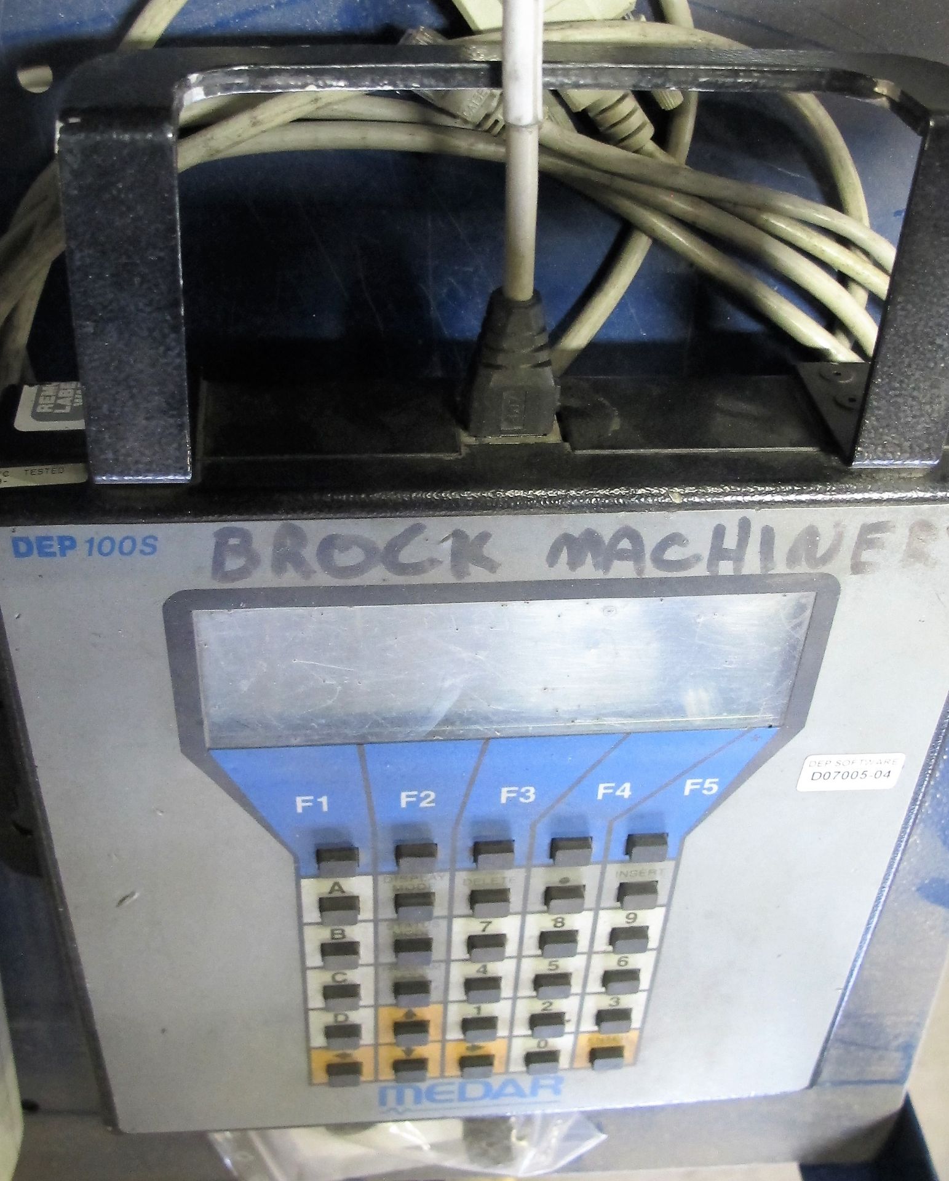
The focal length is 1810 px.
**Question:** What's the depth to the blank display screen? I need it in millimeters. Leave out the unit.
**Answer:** 438

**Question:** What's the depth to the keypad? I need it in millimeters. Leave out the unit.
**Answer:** 480

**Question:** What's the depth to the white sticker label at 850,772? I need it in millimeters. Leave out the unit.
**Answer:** 465

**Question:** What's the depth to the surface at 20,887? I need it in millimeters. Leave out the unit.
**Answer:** 517

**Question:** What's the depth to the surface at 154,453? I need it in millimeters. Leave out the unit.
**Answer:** 401

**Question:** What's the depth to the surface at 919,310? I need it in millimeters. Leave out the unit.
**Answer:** 401

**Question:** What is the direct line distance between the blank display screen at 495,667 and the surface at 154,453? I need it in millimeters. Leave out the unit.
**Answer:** 97

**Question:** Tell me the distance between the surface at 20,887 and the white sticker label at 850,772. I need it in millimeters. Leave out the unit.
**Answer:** 235

